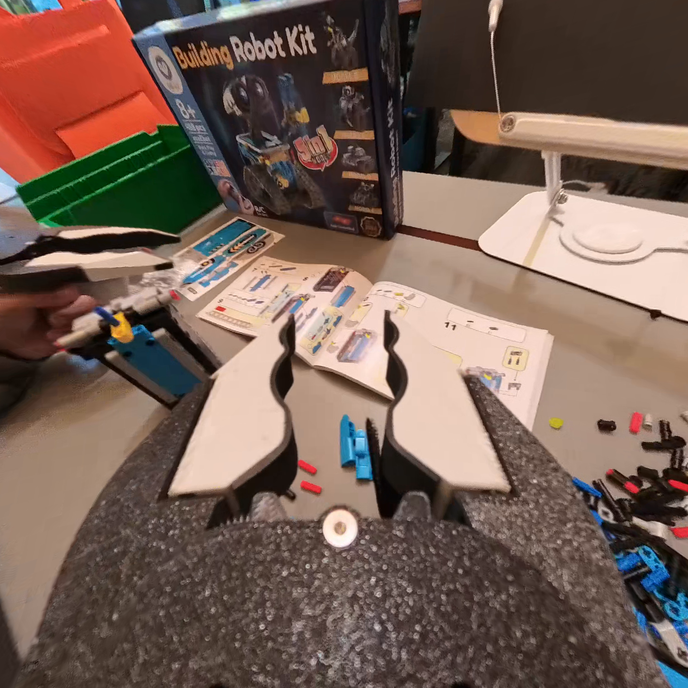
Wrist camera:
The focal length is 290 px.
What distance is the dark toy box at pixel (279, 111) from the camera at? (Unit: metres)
0.323 metres.
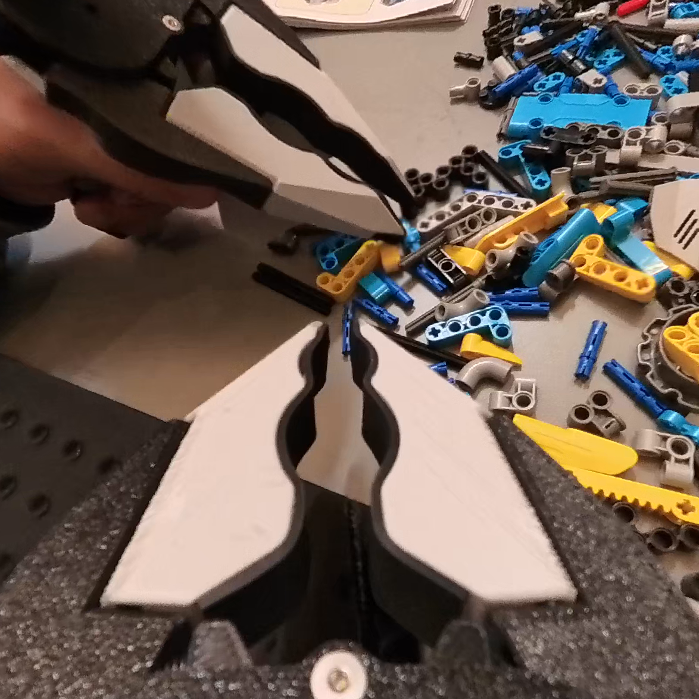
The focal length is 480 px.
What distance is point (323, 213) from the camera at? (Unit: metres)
0.187 metres.
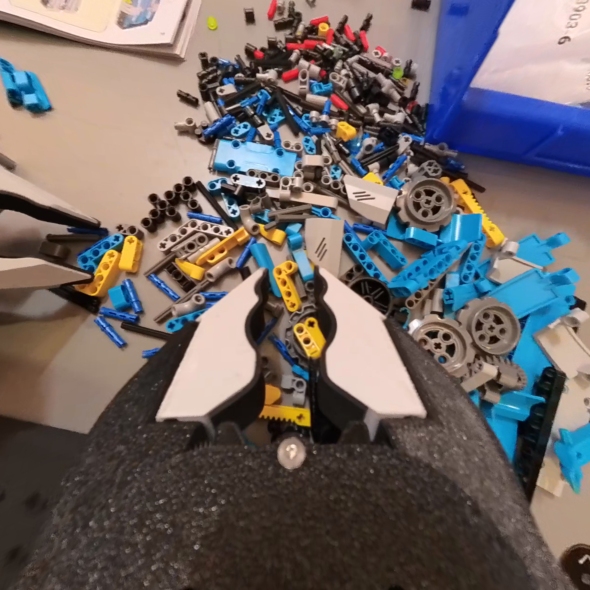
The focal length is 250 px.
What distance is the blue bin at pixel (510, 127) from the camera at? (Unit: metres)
0.148 metres.
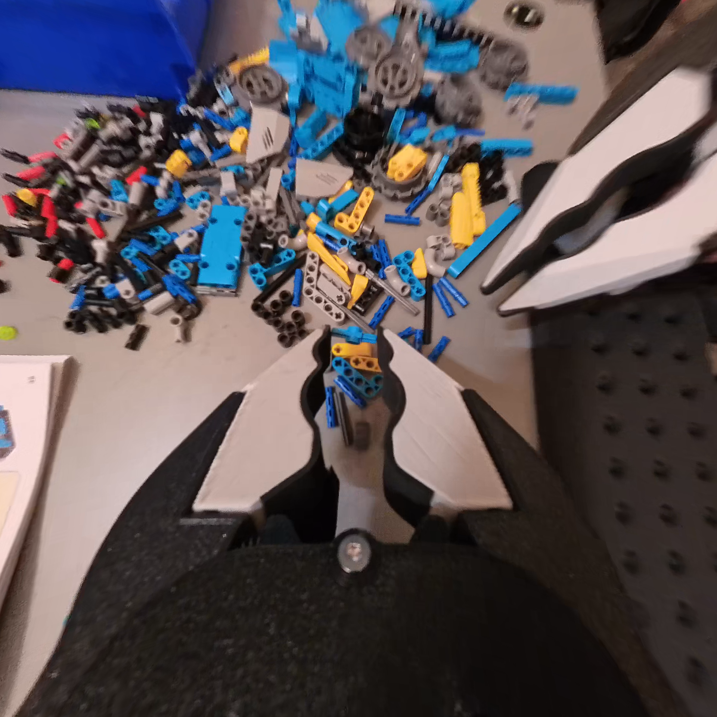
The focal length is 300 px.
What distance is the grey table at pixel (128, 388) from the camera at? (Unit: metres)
0.173 metres.
